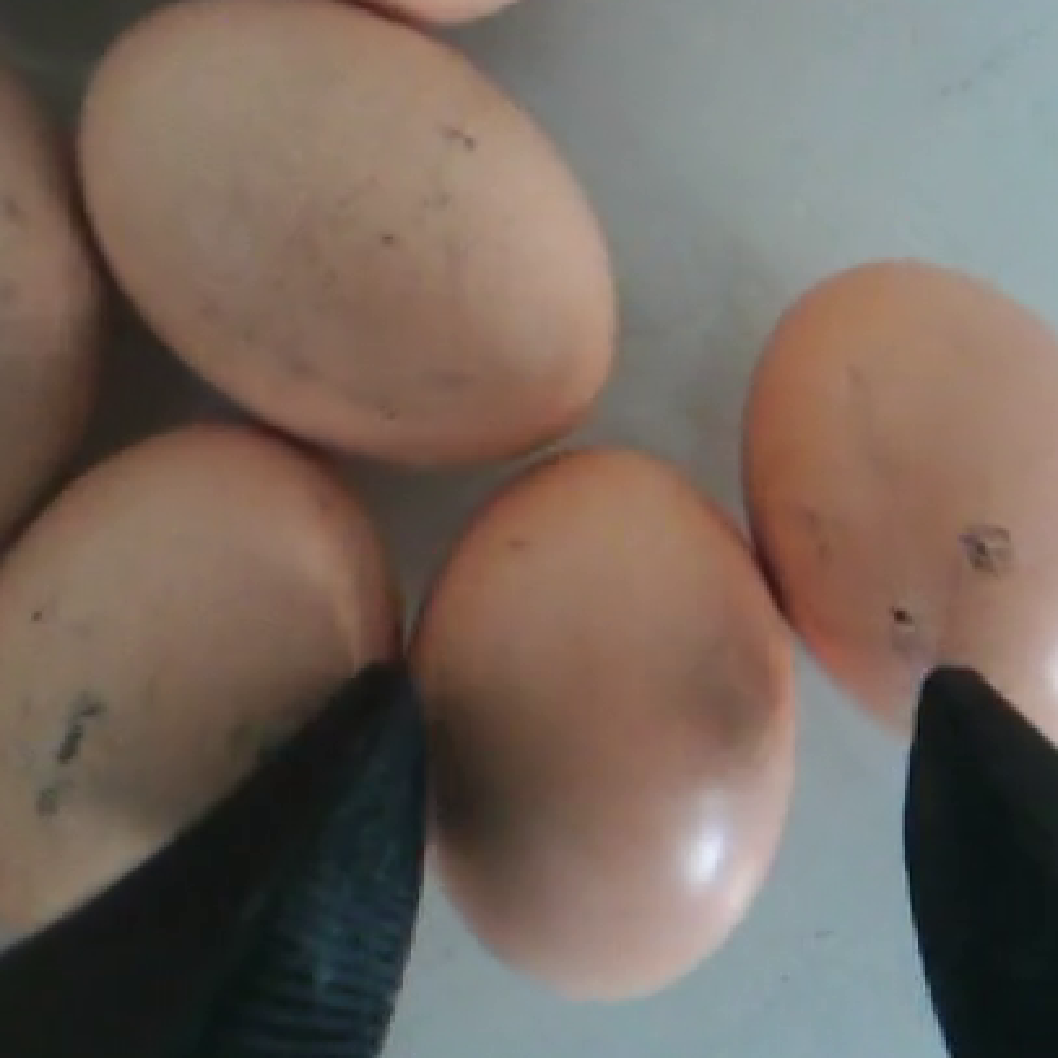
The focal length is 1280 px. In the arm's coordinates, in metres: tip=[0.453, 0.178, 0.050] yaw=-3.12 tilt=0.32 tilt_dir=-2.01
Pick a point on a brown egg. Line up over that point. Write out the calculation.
Brown egg: pixel (609, 718)
Going straight down, the gripper lands at: (667, 739)
Error right in the picture ≈ -0.005 m
Error up in the picture ≈ 0.002 m
Picture right, in the arm's axes = (cos(yaw), sin(yaw)) = (cos(-3.12), sin(-3.12)) = (-1.000, -0.022)
Picture up, in the arm's axes = (-sin(yaw), cos(yaw)) = (0.022, -1.000)
Move = error right · picture right + error up · picture up = -0.005 · (-1.000, -0.022) + 0.002 · (0.022, -1.000) = (0.005, -0.002) m
Target = tip + move = (0.453, 0.178) + (0.005, -0.002) = (0.458, 0.176) m
Distance to move = √(0.005² + (-0.002)²) = 0.005 m
Lined up before moving (within 0.02 m)? 0.005 < 0.02, so yes
